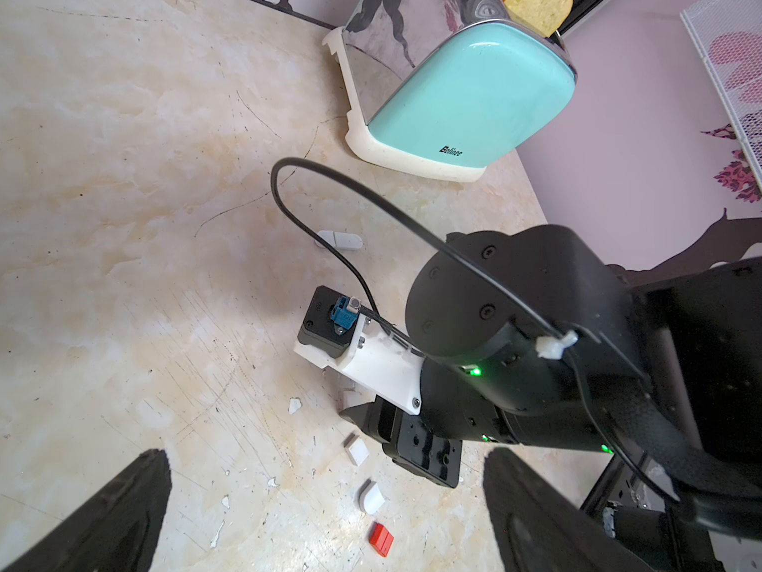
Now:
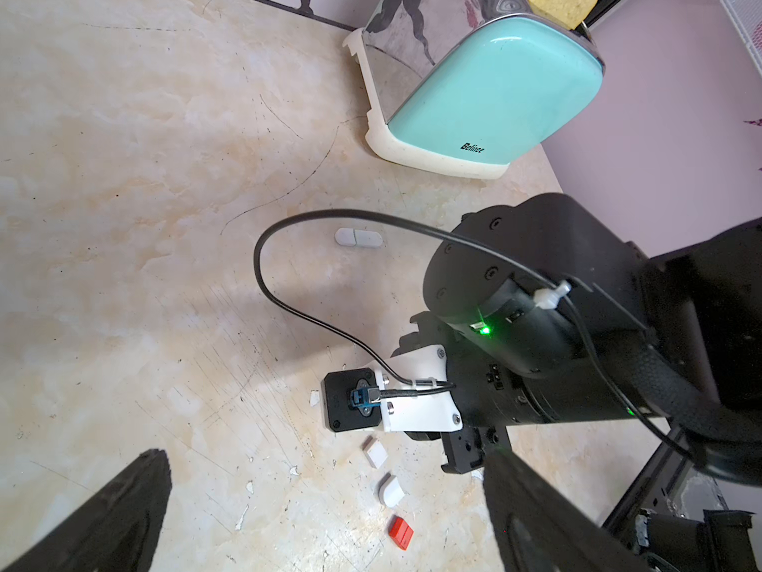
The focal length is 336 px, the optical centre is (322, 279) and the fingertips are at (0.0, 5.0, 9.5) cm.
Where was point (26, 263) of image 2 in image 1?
out of view
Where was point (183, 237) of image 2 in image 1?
[154, 239]
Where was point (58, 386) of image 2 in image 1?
[13, 403]
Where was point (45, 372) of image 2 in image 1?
out of view
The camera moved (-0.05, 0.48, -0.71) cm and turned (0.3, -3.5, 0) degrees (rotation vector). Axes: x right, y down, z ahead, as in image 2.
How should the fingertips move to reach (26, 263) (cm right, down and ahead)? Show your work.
Match in image 1: out of view, so can't triangulate
Estimated depth ≈ 22.3 cm
Right of the camera = (x − centre x) × depth / focal length = (26 − 322) × 22.3 / 336 = -19.6 cm
Down from the camera = (y − centre y) × depth / focal length = (263 − 279) × 22.3 / 336 = -1.1 cm
Offset = (right, down, depth) − fingertips = (-19.6, -1.1, 22.3) − (0.0, 5.0, 9.5) = (-19.6, -6.1, 12.8) cm
Between the fingers? no
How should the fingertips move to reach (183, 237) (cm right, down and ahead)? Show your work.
Match in image 1: (154, 239)
Lens distortion: small
With the camera's turn undone = (154, 239) rotated by (-0.3, 3.5, 0) degrees = (179, 242)
Shift in y = 242 − 237 = 5 px, too small to triangulate
Estimated depth ≈ 27.9 cm
Right of the camera ≈ -11.5 cm
Down from the camera ≈ -3.3 cm
Offset = (right, down, depth) − fingertips = (-11.5, -3.3, 27.9) − (0.0, 5.0, 9.5) = (-11.5, -8.3, 18.4) cm
Between the fingers? no
